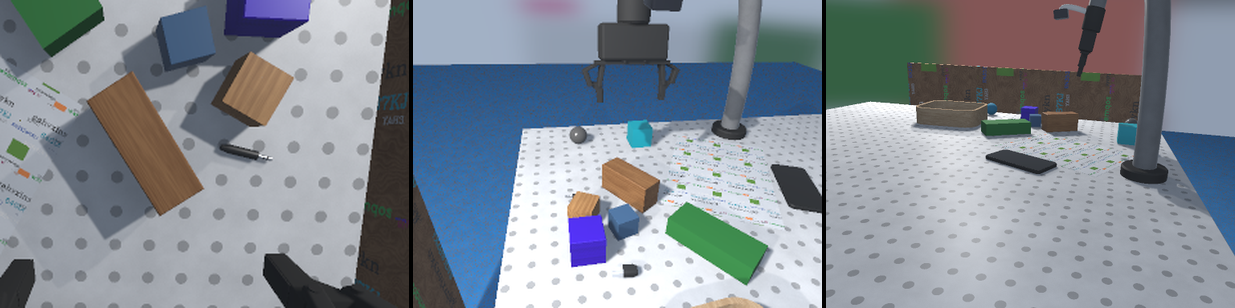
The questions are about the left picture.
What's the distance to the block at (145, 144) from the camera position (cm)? 25.8 centimeters.
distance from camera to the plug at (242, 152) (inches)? 12.8 inches.
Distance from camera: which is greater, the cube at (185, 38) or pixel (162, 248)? Pixel (162, 248).
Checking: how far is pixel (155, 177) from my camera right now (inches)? 10.3 inches.
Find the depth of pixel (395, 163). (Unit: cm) 77.3 centimeters.
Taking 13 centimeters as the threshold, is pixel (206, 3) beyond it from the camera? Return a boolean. True
